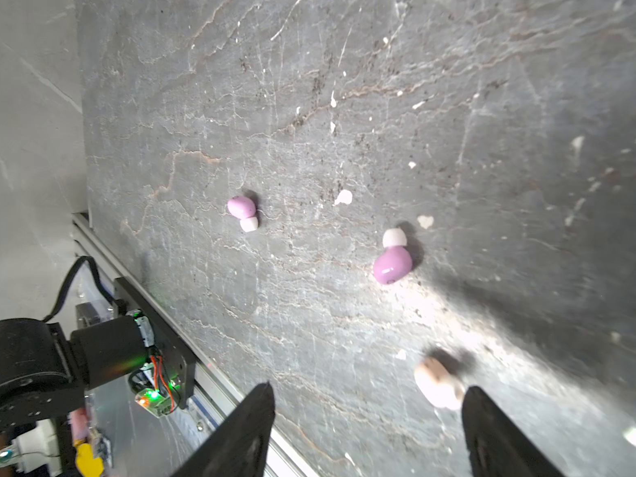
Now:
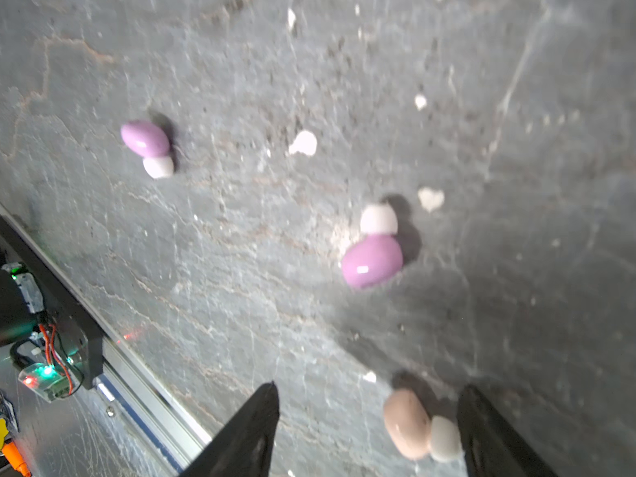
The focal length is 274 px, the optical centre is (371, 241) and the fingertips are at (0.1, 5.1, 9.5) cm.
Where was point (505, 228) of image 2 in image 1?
[473, 233]
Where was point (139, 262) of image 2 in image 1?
[229, 295]
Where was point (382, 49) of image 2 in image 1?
[386, 138]
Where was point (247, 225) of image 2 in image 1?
[308, 255]
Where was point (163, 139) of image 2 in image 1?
[252, 206]
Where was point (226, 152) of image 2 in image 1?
[294, 209]
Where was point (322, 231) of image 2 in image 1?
[359, 252]
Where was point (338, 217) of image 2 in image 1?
[369, 241]
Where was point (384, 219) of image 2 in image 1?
[397, 236]
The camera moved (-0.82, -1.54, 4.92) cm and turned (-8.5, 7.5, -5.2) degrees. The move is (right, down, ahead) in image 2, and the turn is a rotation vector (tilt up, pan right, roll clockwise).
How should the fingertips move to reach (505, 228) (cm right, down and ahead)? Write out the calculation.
Match in image 1: (473, 233)
Lens distortion: small
Without the rotation = (473, 233) rotated by (8.5, -7.5, 5.2) degrees = (437, 200)
Shift in x = 437 - 505 = -68 px
Pixels from centre = 437 - 371 = 66 px
Depth = (focal length * move right - pixels from centre * move ahead) / shift = (274 * (-0.82) - 66 * 4.92) / (-68) = (-224.68 - 324.72) / (-68) = -549.4 / (-68) = 8.1 cm
Right of the camera = (x - centre x) * depth / focal length = (505 - 371) * 8.1 / 274 = 4.0 cm
Down from the camera = (y - centre y) * depth / focal length = (228 - 241) * 8.1 / 274 = -0.4 cm
From the fingertips = (right, down, depth) - fingertips = (4.0, -0.4, 8.1) - (0.1, 5.1, 9.5) = (3.9, -5.5, -1.4) cm
Between the fingers? no
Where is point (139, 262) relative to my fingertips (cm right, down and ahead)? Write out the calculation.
Match in image 1: (229, 295)
Lens distortion: small
Without the rotation = (229, 295) rotated by (8.5, -7.5, 5.2) degrees = (180, 241)
Shift in x = 180 - 139 = 41 px
Pixels from centre = 180 - 371 = -191 px
Depth = (focal length * move right - pixels from centre * move ahead) / shift = (274 * (-0.82) - (-191) * 4.92) / 41 = (-224.68 - (-939.72)) / 41 = 715.04 / 41 = 17.4 cm
Right of the camera = (x - centre x) * depth / focal length = (139 - 371) * 17.4 / 274 = -14.7 cm
Down from the camera = (y - centre y) * depth / focal length = (262 - 241) * 17.4 / 274 = 1.3 cm
From the fingertips = (right, down, depth) - fingertips = (-14.7, 1.3, 17.4) - (0.1, 5.1, 9.5) = (-14.8, -3.8, 7.9) cm
Between the fingers? no
